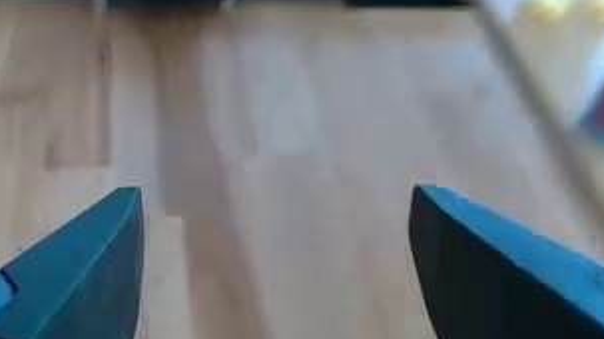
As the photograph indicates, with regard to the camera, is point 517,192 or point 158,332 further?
point 517,192

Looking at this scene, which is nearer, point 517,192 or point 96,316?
point 96,316

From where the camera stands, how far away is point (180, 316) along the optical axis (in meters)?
0.366

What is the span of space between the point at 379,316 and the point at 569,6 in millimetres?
204

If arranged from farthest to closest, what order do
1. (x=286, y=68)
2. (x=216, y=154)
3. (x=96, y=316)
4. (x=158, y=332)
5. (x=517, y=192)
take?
(x=286, y=68) > (x=517, y=192) > (x=216, y=154) > (x=158, y=332) > (x=96, y=316)

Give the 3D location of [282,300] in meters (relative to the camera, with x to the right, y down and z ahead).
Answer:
(-0.013, 0.075, 0.386)

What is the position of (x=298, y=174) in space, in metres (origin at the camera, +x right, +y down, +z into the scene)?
(-0.004, 0.003, 0.444)

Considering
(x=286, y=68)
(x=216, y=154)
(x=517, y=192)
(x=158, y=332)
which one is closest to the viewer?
(x=158, y=332)

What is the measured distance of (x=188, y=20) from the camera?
51.6cm

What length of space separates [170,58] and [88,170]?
0.398ft

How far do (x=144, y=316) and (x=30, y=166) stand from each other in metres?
0.127

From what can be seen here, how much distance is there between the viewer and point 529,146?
50.3 cm

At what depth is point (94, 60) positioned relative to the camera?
47.0 centimetres

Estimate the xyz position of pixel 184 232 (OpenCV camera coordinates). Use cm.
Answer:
(-7.3, 3.8, 39.9)

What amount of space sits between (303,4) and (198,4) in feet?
0.305

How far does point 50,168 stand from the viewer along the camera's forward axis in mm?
405

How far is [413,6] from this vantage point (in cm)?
58.6

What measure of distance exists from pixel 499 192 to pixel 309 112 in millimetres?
142

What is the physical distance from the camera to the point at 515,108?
0.526 meters

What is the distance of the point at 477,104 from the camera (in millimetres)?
521

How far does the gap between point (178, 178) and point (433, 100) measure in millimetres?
213

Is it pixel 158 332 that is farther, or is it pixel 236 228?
pixel 236 228

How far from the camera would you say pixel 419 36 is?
56.1 centimetres
